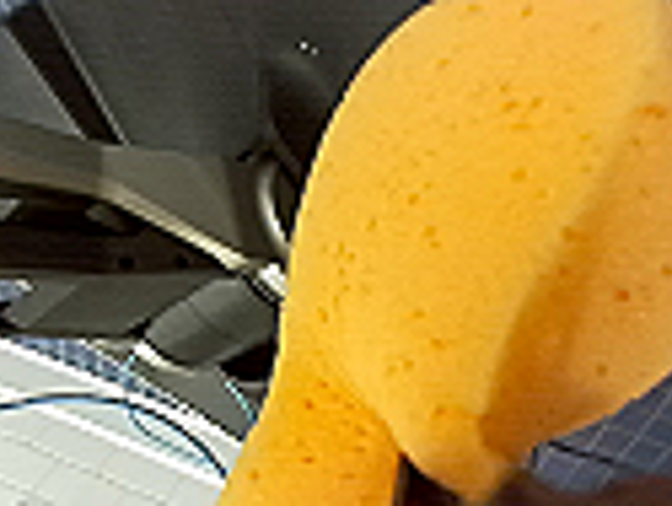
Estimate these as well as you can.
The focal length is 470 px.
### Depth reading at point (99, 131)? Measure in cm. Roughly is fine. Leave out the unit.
46

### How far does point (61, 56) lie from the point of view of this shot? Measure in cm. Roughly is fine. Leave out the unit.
46

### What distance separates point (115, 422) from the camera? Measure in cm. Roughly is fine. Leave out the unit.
108

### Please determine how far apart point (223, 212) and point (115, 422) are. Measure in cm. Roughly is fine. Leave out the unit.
97

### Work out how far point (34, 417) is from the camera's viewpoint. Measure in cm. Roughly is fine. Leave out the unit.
107

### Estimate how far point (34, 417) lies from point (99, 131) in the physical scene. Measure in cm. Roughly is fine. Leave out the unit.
89

